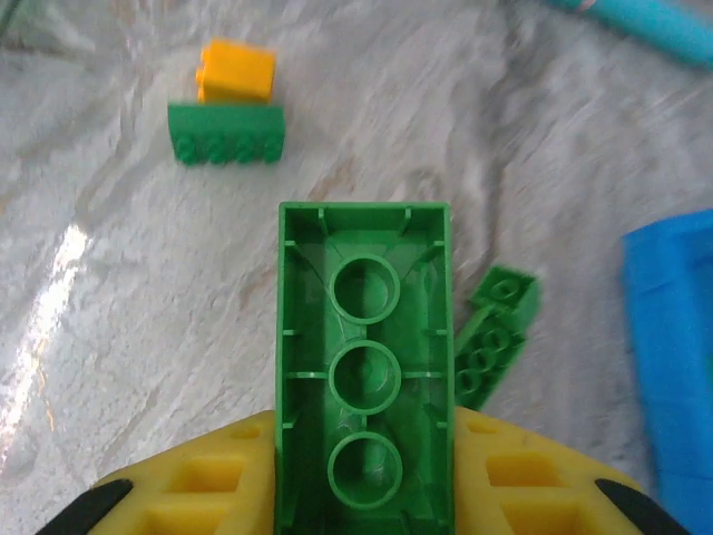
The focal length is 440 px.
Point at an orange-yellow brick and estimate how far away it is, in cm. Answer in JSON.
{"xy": [238, 71], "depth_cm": 25.4}
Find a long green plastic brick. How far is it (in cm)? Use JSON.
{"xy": [364, 446], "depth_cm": 7.8}
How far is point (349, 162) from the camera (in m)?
0.29
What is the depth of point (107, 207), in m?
0.24
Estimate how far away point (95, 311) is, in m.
0.23
